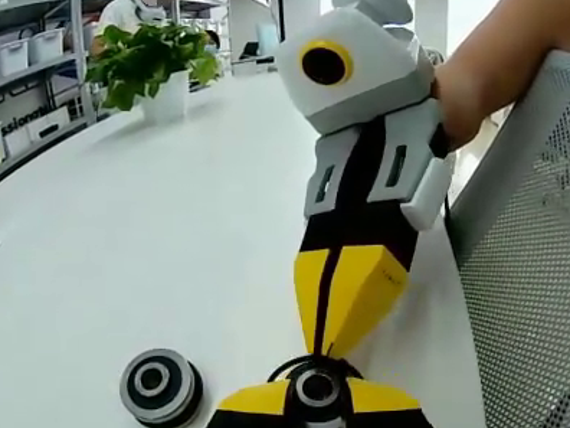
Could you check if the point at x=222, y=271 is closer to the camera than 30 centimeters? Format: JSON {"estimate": true}
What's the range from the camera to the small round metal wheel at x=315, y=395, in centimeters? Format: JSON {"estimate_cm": 11.5}
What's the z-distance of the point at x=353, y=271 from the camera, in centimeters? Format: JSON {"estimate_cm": 11.6}
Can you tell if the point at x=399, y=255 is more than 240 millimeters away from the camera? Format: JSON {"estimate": false}
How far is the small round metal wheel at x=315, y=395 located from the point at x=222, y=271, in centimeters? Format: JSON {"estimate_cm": 12.3}
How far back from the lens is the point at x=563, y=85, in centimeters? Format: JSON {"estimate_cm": 14.3}
